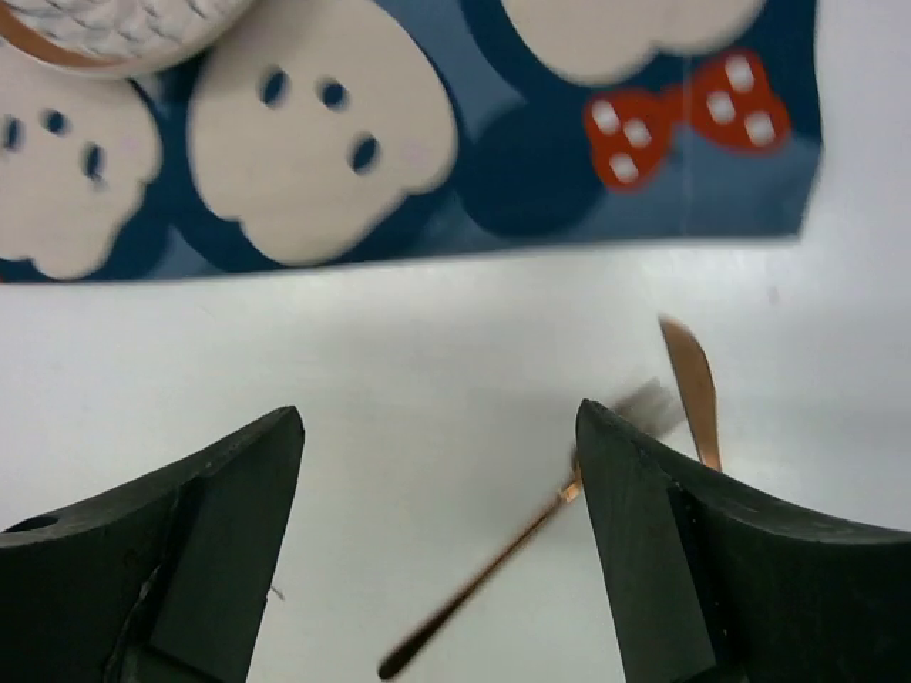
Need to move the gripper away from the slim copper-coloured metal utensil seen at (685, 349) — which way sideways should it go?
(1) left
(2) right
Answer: 1
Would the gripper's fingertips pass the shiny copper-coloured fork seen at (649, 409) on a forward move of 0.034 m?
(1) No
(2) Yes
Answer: 1
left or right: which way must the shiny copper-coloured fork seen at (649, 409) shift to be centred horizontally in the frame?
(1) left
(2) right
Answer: 1
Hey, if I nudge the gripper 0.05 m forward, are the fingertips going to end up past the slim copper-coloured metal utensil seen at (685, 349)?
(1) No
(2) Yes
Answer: 1
